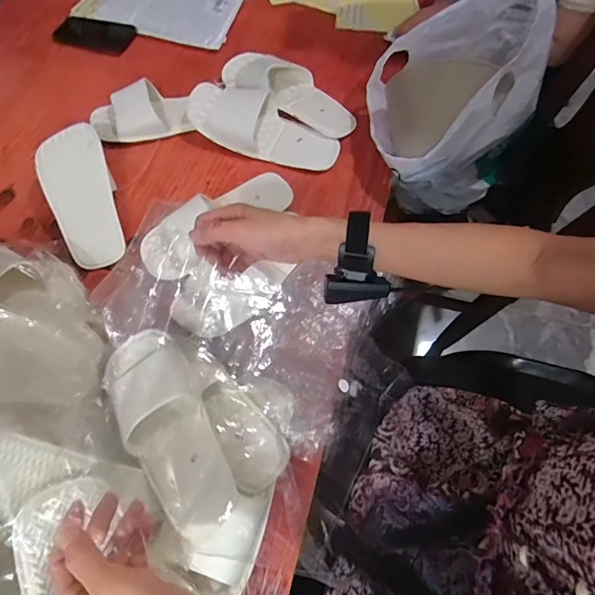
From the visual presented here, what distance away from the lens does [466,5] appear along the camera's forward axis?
0.666 meters

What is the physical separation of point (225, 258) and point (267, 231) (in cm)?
8.6

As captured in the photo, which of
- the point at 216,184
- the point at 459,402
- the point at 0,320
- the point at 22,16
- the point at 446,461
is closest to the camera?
the point at 0,320

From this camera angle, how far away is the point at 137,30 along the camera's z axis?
91.0cm

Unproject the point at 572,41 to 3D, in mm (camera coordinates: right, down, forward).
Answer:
(508, -473, 799)

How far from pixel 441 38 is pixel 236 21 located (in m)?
0.449

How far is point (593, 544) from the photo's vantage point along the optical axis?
0.759 feet

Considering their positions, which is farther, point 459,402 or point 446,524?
point 459,402

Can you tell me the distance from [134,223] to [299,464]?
0.452 meters

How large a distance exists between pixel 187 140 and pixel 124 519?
2.080 feet

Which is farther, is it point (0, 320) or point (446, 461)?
point (446, 461)

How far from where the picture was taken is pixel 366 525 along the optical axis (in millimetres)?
514

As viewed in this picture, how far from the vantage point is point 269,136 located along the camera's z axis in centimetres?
75.1

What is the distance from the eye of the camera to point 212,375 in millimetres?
560

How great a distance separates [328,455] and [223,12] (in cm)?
90.4

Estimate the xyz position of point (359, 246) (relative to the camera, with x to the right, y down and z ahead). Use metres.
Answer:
(0.061, -0.050, 0.428)

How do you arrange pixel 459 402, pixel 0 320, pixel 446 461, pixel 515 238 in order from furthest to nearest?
1. pixel 459 402
2. pixel 446 461
3. pixel 0 320
4. pixel 515 238

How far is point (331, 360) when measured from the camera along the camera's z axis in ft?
1.920

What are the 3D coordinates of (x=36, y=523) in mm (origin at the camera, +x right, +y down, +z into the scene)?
(-222, 192, 368)

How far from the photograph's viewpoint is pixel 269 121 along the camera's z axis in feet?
2.520

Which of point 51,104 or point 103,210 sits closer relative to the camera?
point 103,210

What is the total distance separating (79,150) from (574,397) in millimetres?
860

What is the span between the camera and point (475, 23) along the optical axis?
0.698 meters
